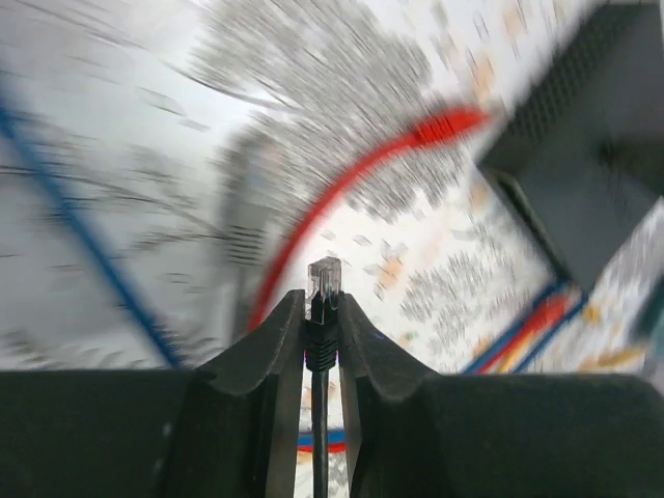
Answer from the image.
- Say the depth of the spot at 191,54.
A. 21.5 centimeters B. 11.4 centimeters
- B
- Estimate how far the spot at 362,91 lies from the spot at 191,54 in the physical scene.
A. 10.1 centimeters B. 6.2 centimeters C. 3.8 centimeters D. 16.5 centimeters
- B
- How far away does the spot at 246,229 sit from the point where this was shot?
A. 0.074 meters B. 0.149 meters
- B
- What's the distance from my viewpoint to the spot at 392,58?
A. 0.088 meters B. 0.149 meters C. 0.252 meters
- B
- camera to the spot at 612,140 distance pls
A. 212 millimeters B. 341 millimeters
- A
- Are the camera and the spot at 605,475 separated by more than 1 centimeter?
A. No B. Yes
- B
